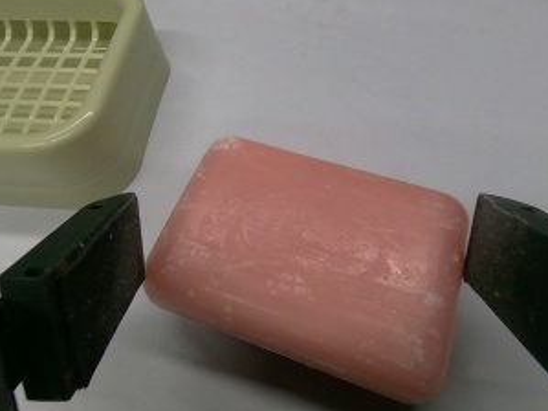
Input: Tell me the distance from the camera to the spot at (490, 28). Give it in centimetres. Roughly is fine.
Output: 18 centimeters.
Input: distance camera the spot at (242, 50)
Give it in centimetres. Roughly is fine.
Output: 18 centimeters.
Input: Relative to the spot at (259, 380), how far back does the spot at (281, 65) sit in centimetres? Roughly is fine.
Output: 6 centimeters.
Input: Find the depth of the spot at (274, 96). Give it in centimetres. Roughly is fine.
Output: 16 centimeters.
